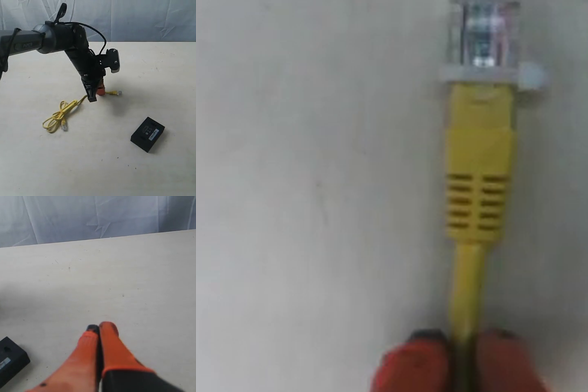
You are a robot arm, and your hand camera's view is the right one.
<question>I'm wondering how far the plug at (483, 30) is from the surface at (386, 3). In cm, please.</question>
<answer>roughly 2.3 cm</answer>
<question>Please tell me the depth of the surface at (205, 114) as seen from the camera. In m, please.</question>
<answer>roughly 0.133 m</answer>
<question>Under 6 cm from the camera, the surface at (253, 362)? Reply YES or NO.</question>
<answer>NO</answer>
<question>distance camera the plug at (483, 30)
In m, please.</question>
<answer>roughly 0.111 m</answer>
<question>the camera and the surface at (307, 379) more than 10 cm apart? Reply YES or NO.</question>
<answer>YES</answer>
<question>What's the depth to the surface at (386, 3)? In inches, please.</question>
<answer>roughly 5.0 in</answer>
